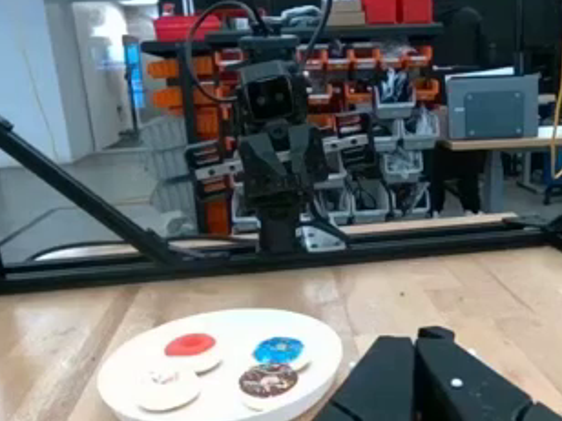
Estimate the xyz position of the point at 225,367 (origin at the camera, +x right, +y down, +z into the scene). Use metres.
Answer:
(-0.045, 0.131, 0.494)

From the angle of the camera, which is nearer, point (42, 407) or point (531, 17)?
point (42, 407)

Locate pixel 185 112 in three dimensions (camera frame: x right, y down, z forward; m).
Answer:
(-0.389, -0.409, 2.572)

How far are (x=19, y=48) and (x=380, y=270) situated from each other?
492.1cm

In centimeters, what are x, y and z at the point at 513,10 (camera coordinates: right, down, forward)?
(150.6, -129.8, 372.6)

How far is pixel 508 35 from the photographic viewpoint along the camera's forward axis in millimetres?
3746

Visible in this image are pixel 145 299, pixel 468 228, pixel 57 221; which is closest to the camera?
pixel 145 299

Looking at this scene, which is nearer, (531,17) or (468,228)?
(468,228)

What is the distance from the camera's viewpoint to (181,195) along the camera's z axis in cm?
273.8

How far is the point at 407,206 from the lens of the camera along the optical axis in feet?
7.257

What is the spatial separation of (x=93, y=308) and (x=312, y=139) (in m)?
0.320

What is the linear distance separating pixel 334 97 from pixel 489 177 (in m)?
0.783

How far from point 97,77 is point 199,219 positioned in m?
3.036

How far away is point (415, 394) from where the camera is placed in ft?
0.253

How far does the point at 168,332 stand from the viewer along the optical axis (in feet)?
1.790

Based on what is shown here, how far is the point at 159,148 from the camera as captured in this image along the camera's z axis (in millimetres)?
2795

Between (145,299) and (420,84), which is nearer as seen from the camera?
(145,299)

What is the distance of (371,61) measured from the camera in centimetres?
216.2

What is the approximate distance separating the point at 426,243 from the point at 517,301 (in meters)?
0.186

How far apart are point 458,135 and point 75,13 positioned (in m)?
3.846

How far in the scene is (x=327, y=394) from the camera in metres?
0.452

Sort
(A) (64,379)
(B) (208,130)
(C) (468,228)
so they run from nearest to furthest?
(A) (64,379) < (C) (468,228) < (B) (208,130)

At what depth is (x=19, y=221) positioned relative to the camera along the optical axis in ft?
12.057
